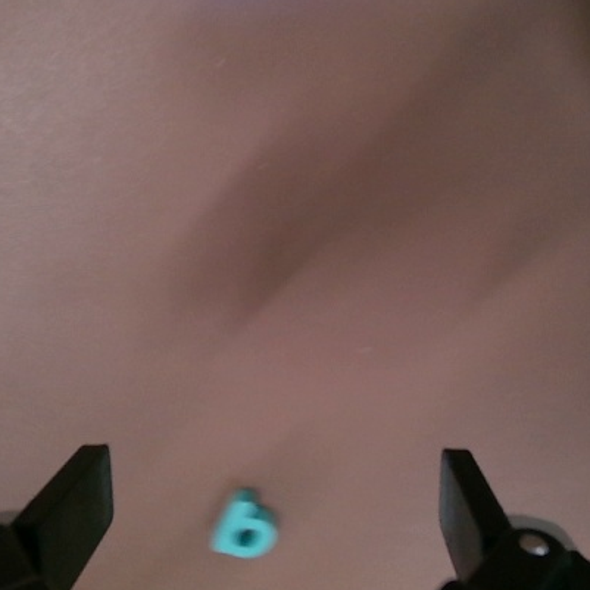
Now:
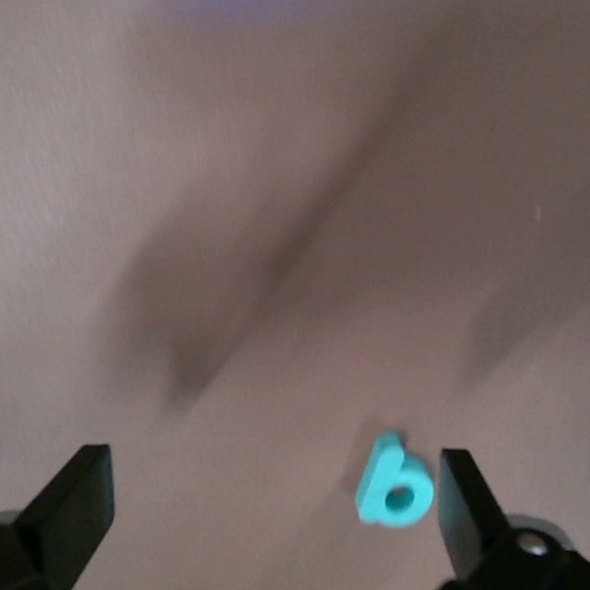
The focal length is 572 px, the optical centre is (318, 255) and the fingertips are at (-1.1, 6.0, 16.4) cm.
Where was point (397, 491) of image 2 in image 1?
[245, 532]
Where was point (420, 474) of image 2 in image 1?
[266, 521]
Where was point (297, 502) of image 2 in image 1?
[167, 532]
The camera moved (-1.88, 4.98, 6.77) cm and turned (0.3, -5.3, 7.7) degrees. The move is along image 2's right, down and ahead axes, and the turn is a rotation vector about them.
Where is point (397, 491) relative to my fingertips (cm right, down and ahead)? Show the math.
Match in image 1: (245, 532)
Lens distortion: small
Corrected for the turn = (245, 532) rotated by (-0.3, 5.3, -7.7) degrees = (336, 538)
Shift in x = 336 - 397 = -61 px
Pixels from centre = 336 - 318 = 18 px
Depth = (focal length * move right - pixels from centre * move ahead) / shift = (572 * (-1.88) - 18 * 6.77) / (-61) = (-1075.36 - 121.86) / (-61) = -1197.22 / (-61) = 19.6 cm
Right of the camera = (x - centre x) * depth / focal length = (397 - 318) * 19.6 / 572 = 2.7 cm
Down from the camera = (y - centre y) * depth / focal length = (491 - 255) * 19.6 / 572 = 8.1 cm
From the fingertips = (right, down, depth) - fingertips = (2.7, 8.1, 19.6) - (-1.1, 6.0, 16.4) = (3.8, 2.1, 3.2) cm
Is that point where the fingertips would close? no
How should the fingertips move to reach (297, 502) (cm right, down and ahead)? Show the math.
Match in image 1: (167, 532)
Lens distortion: small
Corrected for the turn = (167, 532) rotated by (-0.3, 5.3, -7.7) degrees = (260, 545)
Shift in y = 545 - 502 = 43 px
Pixels from centre = 545 - 255 = 290 px
Depth = (focal length * move down - pixels from centre * move ahead) / shift = (572 * 4.98 - 290 * 6.77) / 43 = (2848.56 - 1963.3) / 43 = 885.26 / 43 = 20.6 cm
Right of the camera = (x - centre x) * depth / focal length = (297 - 318) * 20.6 / 572 = -0.8 cm
Down from the camera = (y - centre y) * depth / focal length = (502 - 255) * 20.6 / 572 = 8.9 cm
From the fingertips = (right, down, depth) - fingertips = (-0.8, 8.9, 20.6) - (-1.1, 6.0, 16.4) = (0.3, 2.9, 4.2) cm
Is that point where the fingertips would close? no
